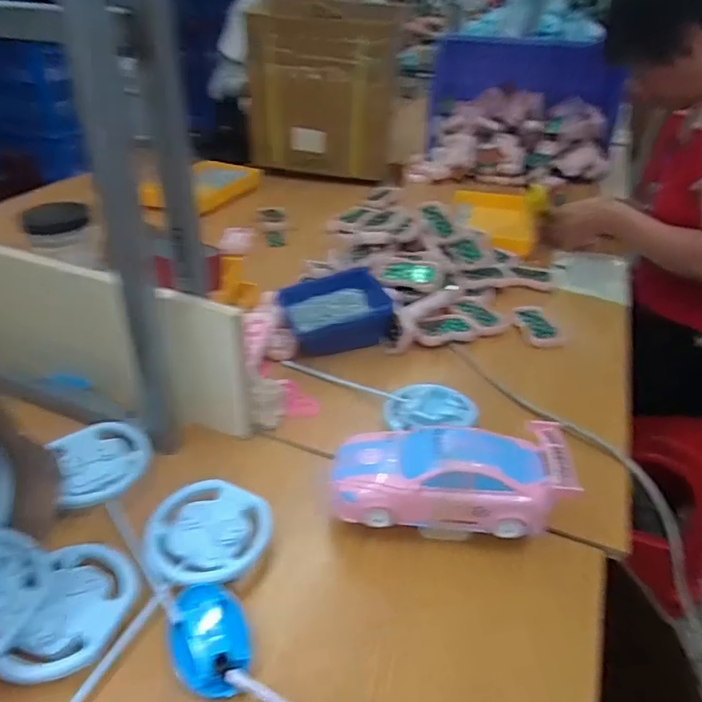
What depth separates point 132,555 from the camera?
0.45 meters

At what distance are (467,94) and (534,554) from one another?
120.6cm

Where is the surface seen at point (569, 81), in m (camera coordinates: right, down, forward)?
(0.507, -0.623, 1.275)

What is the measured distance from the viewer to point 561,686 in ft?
1.34

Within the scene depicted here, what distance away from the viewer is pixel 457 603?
45.3cm

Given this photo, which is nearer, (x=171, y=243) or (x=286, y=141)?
(x=171, y=243)

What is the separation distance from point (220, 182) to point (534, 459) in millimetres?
922

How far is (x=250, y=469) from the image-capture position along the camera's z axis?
1.818ft

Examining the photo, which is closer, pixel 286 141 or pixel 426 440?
pixel 426 440

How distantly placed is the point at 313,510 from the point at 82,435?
0.24 meters

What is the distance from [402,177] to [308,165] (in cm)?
21.8

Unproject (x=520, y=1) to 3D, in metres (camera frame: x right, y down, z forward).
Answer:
(0.716, -1.475, 2.327)

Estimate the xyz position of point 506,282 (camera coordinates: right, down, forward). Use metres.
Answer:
(0.239, -0.105, 0.847)

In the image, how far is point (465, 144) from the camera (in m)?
1.34

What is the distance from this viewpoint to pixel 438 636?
0.43 metres

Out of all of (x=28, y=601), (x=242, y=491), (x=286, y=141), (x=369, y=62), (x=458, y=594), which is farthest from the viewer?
(x=286, y=141)

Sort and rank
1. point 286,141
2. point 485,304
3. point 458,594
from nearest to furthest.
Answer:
point 458,594 → point 485,304 → point 286,141

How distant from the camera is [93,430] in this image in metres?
0.55

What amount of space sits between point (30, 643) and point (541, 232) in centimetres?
96.9

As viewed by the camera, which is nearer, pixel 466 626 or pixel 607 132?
pixel 466 626

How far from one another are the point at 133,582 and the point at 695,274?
825 mm

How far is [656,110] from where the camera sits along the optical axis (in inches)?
36.44

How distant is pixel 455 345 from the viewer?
0.74 m
